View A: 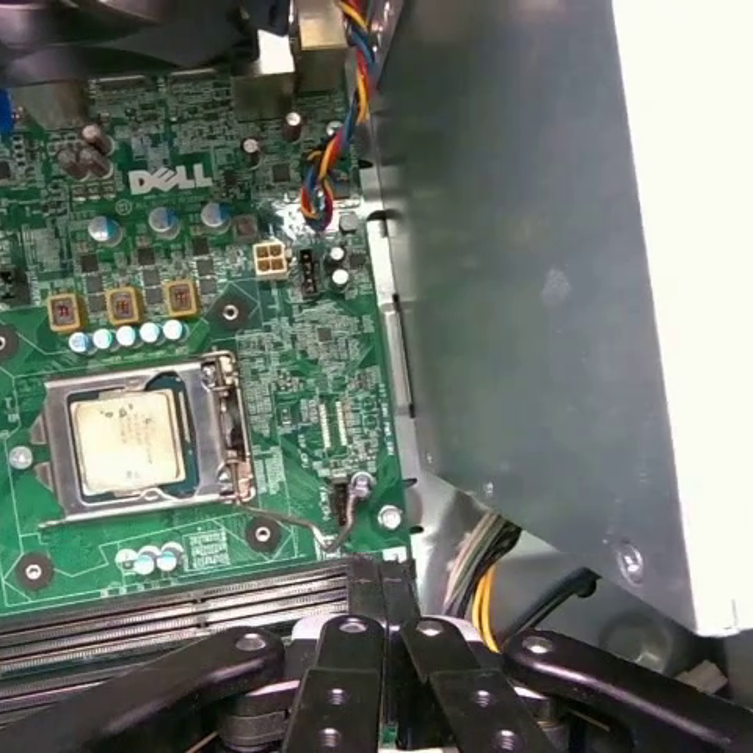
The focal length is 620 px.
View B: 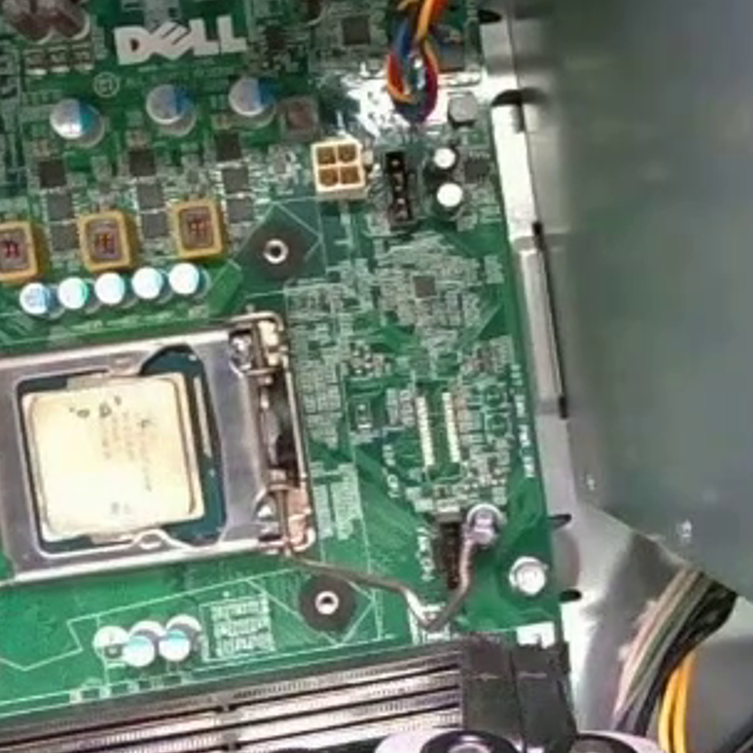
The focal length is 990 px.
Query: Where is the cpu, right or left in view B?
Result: left
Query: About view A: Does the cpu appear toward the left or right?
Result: left
